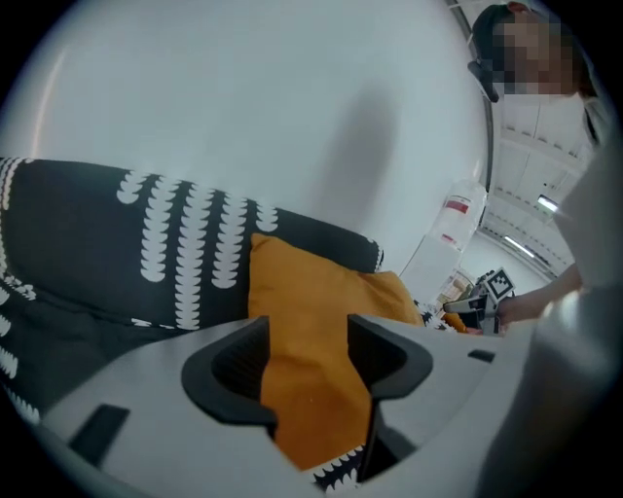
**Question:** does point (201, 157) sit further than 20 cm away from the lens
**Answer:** yes

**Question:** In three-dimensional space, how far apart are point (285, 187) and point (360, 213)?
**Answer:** about 32.2 cm

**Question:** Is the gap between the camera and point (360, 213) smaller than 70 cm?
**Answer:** yes

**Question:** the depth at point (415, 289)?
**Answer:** about 96.6 cm

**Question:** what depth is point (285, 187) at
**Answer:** about 38.9 cm

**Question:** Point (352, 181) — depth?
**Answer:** about 47.5 cm

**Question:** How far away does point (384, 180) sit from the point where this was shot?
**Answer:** about 54.1 cm

